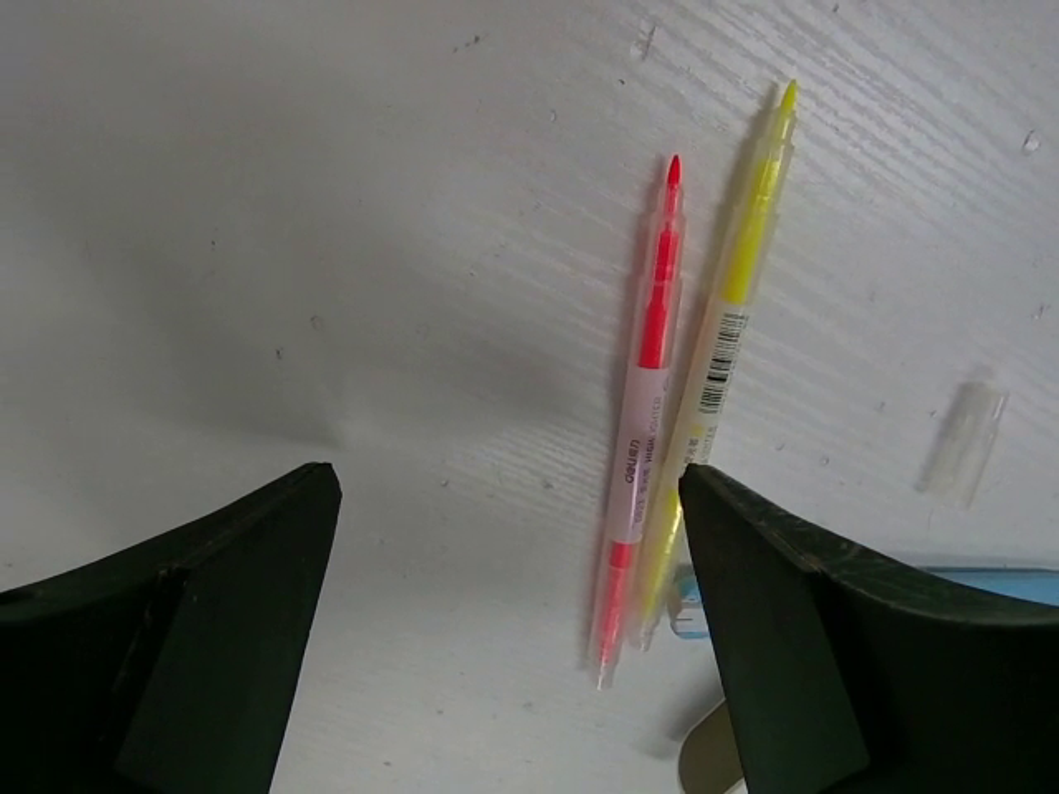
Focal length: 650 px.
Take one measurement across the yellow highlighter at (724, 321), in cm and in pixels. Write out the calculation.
Actual span ≈ 15.0 cm
Edges: (633, 642), (793, 81)
Apparent span = sqrt((793 - 633)^2 + (642 - 81)^2) = 583 px
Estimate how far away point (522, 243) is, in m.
0.142
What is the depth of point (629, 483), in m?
0.166
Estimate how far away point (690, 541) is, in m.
0.145
